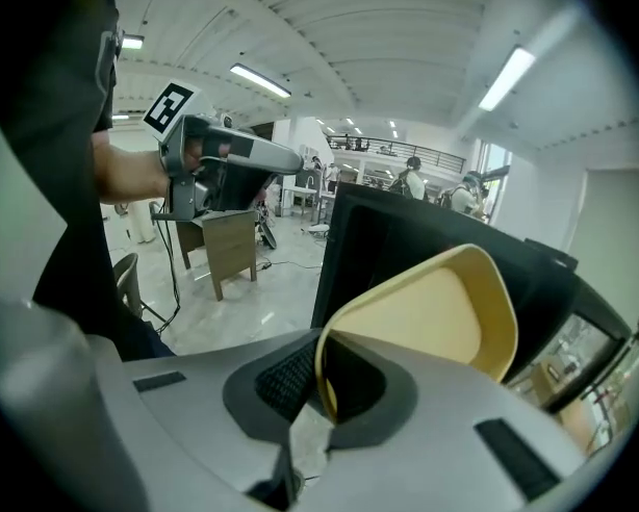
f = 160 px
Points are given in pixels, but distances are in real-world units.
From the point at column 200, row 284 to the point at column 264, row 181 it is one hundred sixty-eight centimetres.
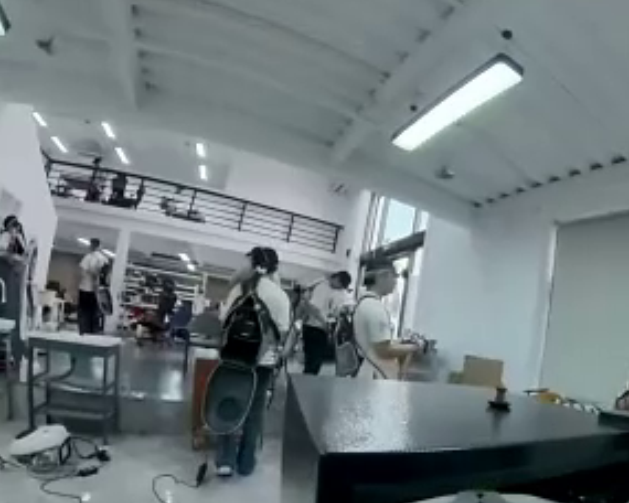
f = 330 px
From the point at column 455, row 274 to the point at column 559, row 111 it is two hundred thirty-eight centimetres.
